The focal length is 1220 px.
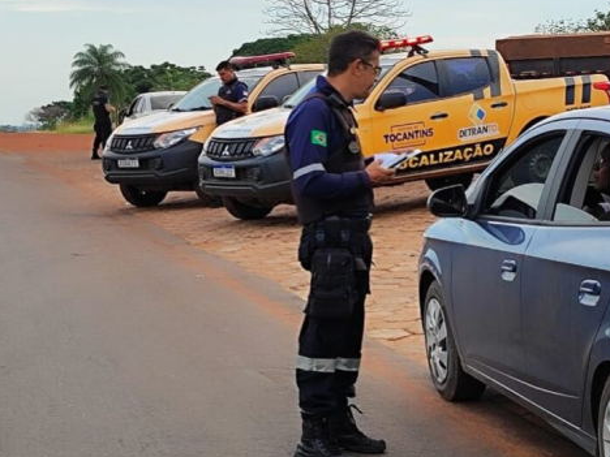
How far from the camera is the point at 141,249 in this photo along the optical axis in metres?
13.4

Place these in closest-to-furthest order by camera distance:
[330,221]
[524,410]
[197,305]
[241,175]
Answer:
[330,221] < [524,410] < [197,305] < [241,175]

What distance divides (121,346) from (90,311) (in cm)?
141

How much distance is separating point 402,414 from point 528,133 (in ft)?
5.32

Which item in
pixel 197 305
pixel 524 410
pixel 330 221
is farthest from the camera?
pixel 197 305

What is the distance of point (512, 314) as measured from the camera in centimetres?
533

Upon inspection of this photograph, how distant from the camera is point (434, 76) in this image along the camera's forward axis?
15.1 metres

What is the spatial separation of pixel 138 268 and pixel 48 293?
165 centimetres

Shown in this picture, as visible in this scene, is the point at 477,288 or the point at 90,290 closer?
the point at 477,288

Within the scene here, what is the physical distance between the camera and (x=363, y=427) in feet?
20.1

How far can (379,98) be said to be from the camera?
1453 centimetres

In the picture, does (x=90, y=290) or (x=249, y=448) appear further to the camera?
(x=90, y=290)

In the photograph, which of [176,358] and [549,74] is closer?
[176,358]

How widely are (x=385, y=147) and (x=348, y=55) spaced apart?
361 inches

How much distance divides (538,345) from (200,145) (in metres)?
12.5

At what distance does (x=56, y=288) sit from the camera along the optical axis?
1056 cm

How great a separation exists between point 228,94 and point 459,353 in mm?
11279

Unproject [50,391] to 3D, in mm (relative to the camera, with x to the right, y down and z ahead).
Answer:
(-1437, 919, 6890)

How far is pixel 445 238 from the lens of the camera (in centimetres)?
630

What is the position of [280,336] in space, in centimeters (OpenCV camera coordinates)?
(-17, 75, 850)

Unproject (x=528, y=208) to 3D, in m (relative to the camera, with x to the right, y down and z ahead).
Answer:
(1.02, -0.09, 5.57)

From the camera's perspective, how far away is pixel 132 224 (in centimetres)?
1623

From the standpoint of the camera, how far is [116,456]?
565 centimetres
